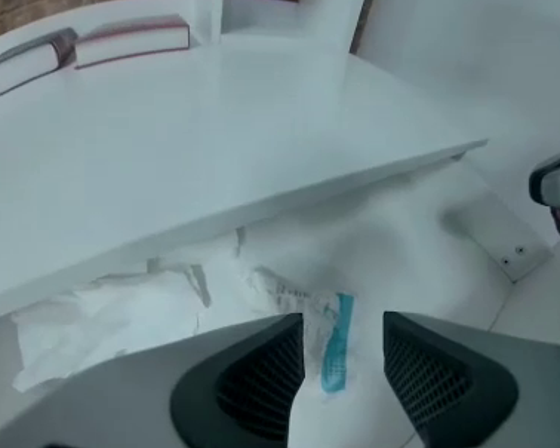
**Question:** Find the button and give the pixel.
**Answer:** Not visible

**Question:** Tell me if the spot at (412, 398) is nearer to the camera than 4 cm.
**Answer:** No

